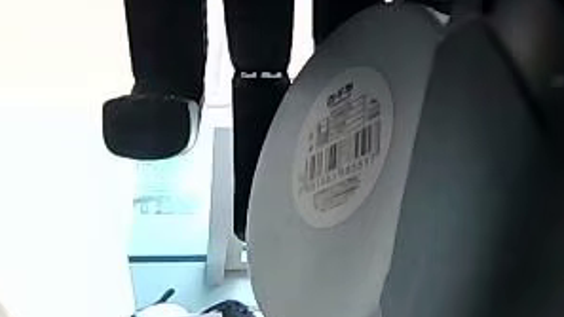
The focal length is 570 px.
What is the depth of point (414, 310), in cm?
6.6
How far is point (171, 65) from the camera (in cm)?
13.1
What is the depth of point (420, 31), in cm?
9.3
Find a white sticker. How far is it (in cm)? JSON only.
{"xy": [348, 128], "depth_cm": 10.1}
